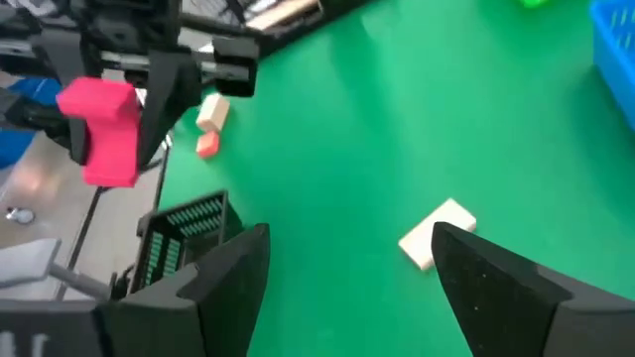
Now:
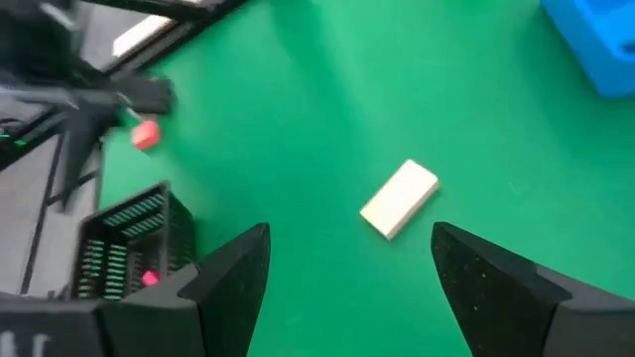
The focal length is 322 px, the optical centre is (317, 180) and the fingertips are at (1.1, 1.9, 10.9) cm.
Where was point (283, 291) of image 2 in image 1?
[317, 305]
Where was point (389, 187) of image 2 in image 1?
[428, 222]
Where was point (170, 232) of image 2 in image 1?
[223, 236]
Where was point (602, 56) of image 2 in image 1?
out of view
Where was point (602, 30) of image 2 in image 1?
out of view
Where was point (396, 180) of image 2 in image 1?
[436, 216]
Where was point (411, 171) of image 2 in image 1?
[450, 209]
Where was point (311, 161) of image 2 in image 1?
[356, 188]
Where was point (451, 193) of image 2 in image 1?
[487, 236]
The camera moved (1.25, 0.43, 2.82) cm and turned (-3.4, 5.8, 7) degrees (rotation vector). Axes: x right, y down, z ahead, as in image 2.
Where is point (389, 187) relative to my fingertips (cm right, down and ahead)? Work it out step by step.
Match in image 1: (428, 222)
Lens distortion: small
Corrected for the turn = (428, 222) rotated by (3.4, -5.8, -7) degrees = (395, 190)
Disparity in x = 395 - 389 = 6 px, too small to triangulate
Depth by eye: about 25.9 cm
Right of the camera = (x - centre x) * depth / focal length = (389 - 317) * 25.9 / 322 = 5.8 cm
Down from the camera = (y - centre y) * depth / focal length = (187 - 180) * 25.9 / 322 = 0.6 cm
From the fingertips = (right, down, depth) - fingertips = (5.8, 0.6, 25.9) - (1.1, 1.9, 10.9) = (4.7, -1.3, 15.0) cm
Would the fingertips close on that exact spot? no
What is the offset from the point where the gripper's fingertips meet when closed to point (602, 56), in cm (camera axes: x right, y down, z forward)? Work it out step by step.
Match in image 1: out of view, so can't triangulate
Depth by eye: about 20.4 cm
Right of the camera: about 18.3 cm
Down from the camera: about -8.0 cm
From the fingertips = (right, down, depth) - fingertips = (18.3, -8.0, 20.4) - (1.1, 1.9, 10.9) = (17.2, -9.9, 9.5) cm
Would the fingertips close on that exact spot? no
